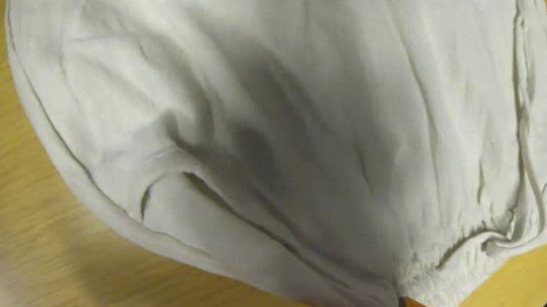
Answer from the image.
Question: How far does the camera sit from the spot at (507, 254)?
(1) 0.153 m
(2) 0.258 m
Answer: (1) 0.153 m

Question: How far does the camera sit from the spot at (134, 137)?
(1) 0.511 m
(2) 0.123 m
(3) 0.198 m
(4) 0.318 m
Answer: (2) 0.123 m

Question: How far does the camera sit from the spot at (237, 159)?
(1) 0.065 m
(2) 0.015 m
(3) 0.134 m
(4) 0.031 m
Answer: (3) 0.134 m

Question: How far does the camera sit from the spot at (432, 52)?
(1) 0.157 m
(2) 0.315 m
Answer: (1) 0.157 m

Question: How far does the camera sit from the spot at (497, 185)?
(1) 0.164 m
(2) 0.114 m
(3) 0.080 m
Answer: (1) 0.164 m

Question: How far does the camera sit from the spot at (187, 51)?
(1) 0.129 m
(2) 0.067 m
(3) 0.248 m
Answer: (1) 0.129 m

